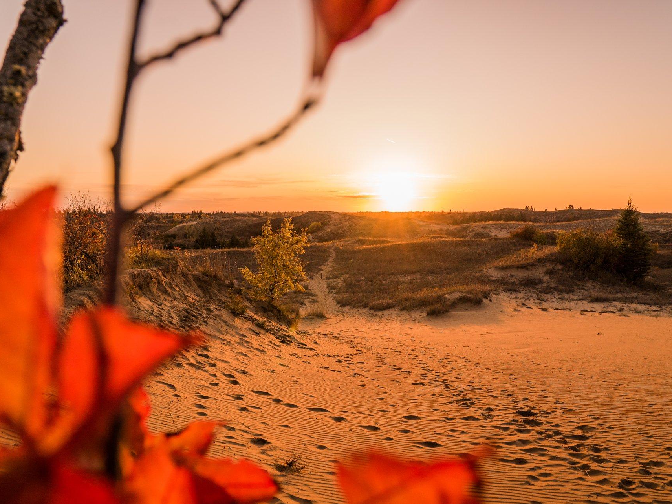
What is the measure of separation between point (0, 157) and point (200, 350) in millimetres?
6393

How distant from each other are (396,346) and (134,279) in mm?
7525

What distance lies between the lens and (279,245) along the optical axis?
53.1ft

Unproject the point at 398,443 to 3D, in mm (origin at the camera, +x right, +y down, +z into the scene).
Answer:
(789, 2392, 5245)

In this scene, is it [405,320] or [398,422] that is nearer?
[398,422]

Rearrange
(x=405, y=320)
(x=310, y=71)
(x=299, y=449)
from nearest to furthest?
(x=310, y=71) < (x=299, y=449) < (x=405, y=320)

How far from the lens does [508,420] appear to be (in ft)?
20.8

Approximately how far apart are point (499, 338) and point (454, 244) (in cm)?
1644

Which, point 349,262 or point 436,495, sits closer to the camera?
point 436,495

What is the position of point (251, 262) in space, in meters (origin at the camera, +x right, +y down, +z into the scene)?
(-5.34, 0.68, 26.95)

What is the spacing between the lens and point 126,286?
740cm

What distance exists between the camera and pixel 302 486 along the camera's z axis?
3.77m

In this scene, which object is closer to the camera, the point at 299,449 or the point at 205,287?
the point at 299,449

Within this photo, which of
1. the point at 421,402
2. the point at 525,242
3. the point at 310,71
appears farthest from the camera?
the point at 525,242

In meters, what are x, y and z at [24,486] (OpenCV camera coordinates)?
(-0.15, 0.11, 0.21)

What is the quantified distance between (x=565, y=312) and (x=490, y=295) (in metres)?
3.09

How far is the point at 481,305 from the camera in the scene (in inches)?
702

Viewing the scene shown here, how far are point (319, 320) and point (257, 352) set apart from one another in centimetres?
816

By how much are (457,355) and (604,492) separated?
7.26 metres

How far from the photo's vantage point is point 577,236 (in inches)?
821

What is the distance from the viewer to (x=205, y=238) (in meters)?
40.2

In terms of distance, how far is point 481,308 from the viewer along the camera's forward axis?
57.8 feet

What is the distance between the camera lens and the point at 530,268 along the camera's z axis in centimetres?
2118
